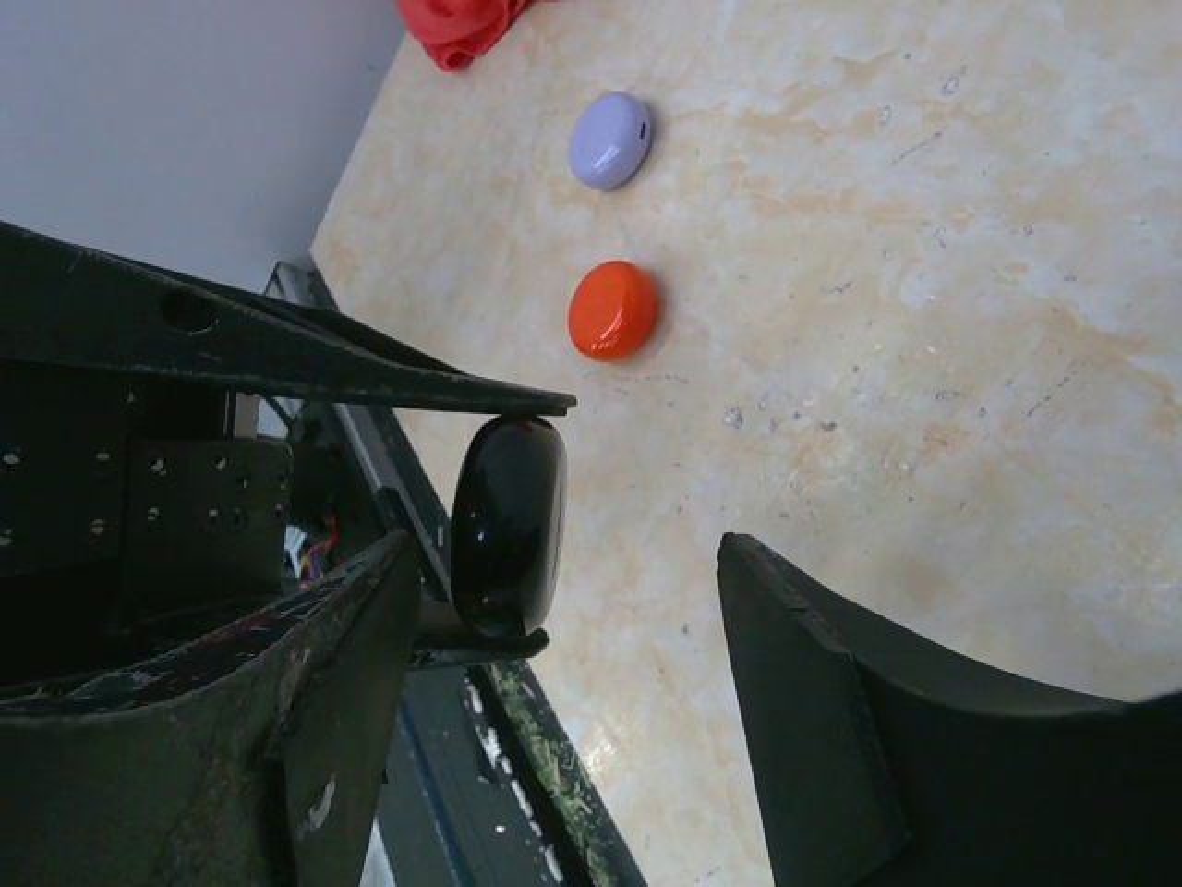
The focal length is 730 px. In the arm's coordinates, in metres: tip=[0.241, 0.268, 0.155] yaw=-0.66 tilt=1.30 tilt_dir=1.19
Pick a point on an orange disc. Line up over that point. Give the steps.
Orange disc: at (614, 309)
Going straight down, the gripper lands at: (572, 547)
Offset right in the picture ≈ -0.094 m, after correcting for the viewing angle (in raw pixels, the point is right of the landing spot)
Offset up in the picture ≈ 0.139 m
Picture right, in the arm's axes = (cos(yaw), sin(yaw)) = (cos(-0.66), sin(-0.66)) = (0.790, -0.613)
Picture up, in the arm's axes = (-sin(yaw), cos(yaw)) = (0.613, 0.790)
Move = offset right × picture right + offset up × picture up = -0.094 × (0.790, -0.613) + 0.139 × (0.613, 0.790) = (0.011, 0.167) m
Target = tip + move = (0.241, 0.268) + (0.011, 0.167) = (0.252, 0.435) m
Distance to move = √(0.011² + 0.167²) = 0.167 m
Lined up already (within 0.02 m)? 0.167 ≥ 0.02, so no
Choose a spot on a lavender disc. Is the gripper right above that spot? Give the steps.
Lavender disc: at (610, 139)
Going straight down, the gripper lands at: (572, 547)
Offset right in the picture ≈ -0.092 m, after correcting for the viewing angle (in raw pixels, the point is right of the landing spot)
Offset up in the picture ≈ 0.231 m
Picture right, in the arm's axes = (cos(yaw), sin(yaw)) = (cos(-0.66), sin(-0.66)) = (0.790, -0.613)
Picture up, in the arm's axes = (-sin(yaw), cos(yaw)) = (0.613, 0.790)
Move = offset right × picture right + offset up × picture up = -0.092 × (0.790, -0.613) + 0.231 × (0.613, 0.790) = (0.069, 0.239) m
Target = tip + move = (0.241, 0.268) + (0.069, 0.239) = (0.310, 0.507) m
Distance to move = √(0.069² + 0.239²) = 0.249 m
Lined up (within 0.02 m)? 0.249 ≥ 0.02, so no
